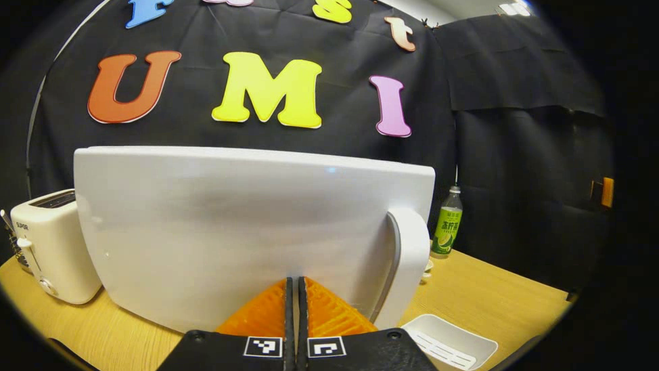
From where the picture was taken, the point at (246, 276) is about 13.0 centimetres away.
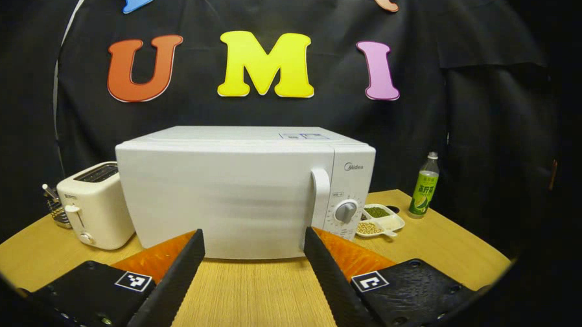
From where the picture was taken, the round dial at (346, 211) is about 31.3 centimetres away.
